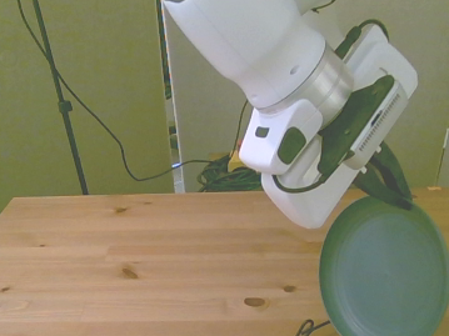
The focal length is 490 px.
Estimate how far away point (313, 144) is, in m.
0.45
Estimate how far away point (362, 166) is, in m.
0.51
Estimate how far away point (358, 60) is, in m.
0.47
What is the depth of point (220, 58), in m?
0.41
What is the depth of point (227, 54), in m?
0.40
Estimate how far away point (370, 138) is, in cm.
49.5
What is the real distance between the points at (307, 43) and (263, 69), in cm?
4.4
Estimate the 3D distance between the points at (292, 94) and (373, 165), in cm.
15.3
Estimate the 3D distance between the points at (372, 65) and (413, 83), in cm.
5.8
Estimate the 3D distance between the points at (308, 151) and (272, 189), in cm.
4.9
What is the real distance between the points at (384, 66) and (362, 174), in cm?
10.7
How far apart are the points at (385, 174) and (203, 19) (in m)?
0.26
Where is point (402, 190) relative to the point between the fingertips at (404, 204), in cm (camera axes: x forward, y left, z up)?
-2.2, 1.1, 1.4
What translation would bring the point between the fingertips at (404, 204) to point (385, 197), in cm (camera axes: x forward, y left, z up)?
-3.0, 3.1, 0.5
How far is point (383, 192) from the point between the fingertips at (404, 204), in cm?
4.9
